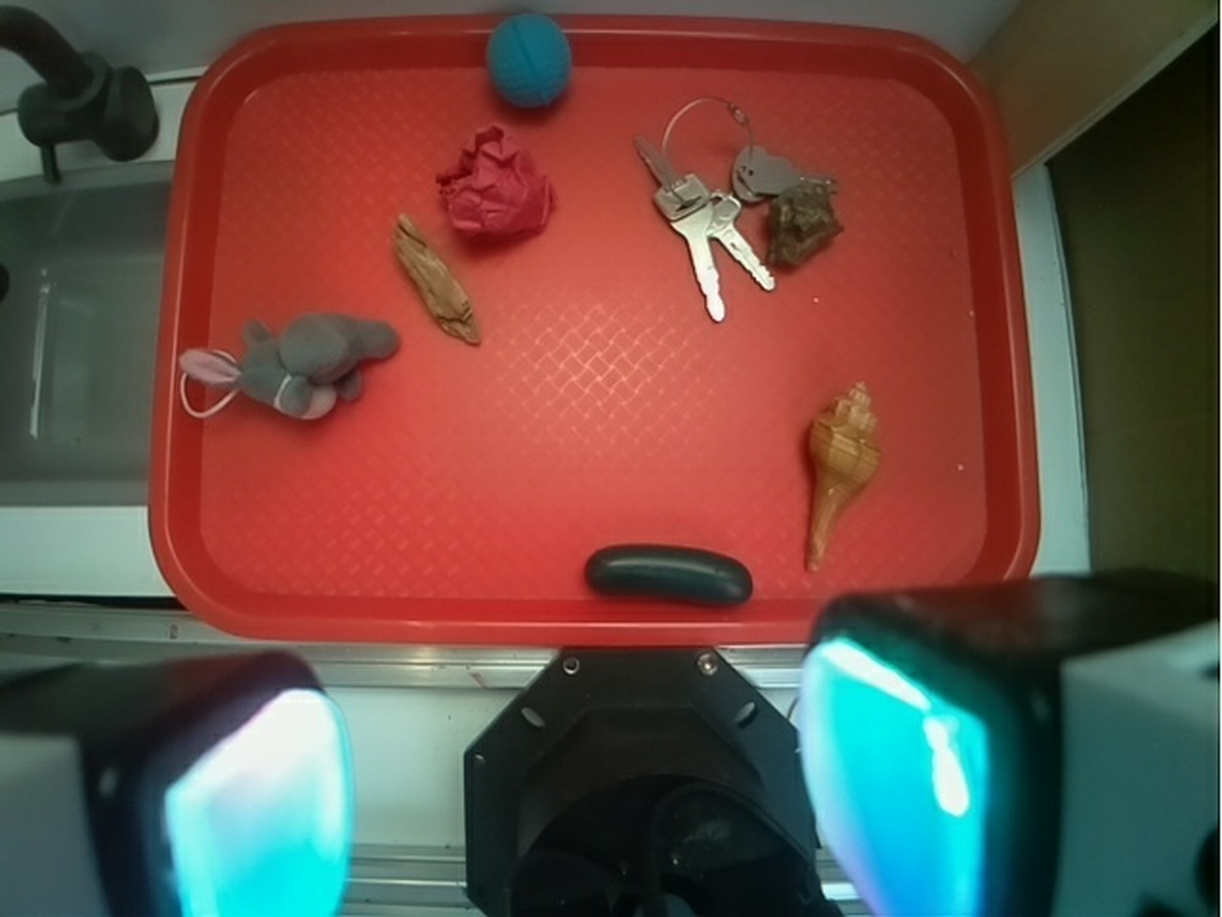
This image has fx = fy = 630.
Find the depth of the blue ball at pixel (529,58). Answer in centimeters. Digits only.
27.7
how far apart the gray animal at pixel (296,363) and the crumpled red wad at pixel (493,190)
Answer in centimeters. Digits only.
11.0
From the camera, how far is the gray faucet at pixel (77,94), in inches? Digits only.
10.6
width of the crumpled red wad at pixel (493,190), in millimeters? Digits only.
46
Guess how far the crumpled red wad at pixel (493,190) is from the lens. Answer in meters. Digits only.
0.261
